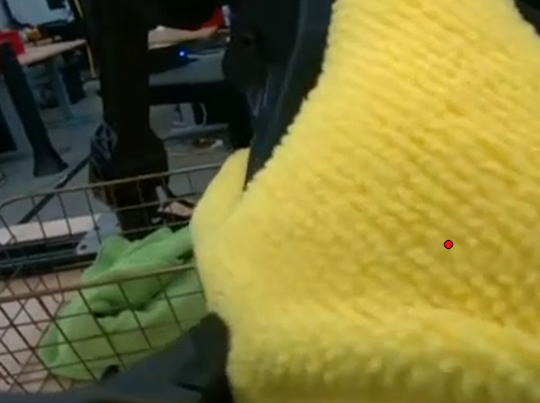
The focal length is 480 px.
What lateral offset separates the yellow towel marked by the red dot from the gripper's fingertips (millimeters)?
5 to the right
